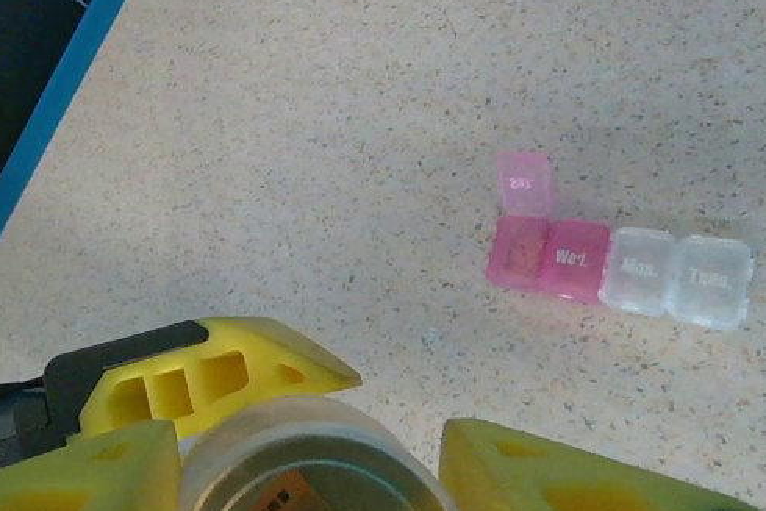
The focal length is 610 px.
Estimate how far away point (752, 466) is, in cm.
26.0
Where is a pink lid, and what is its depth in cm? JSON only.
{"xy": [524, 185], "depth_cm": 31.6}
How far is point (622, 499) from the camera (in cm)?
6.8
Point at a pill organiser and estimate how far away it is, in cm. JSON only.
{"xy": [635, 271], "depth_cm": 28.9}
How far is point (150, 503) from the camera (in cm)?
7.8
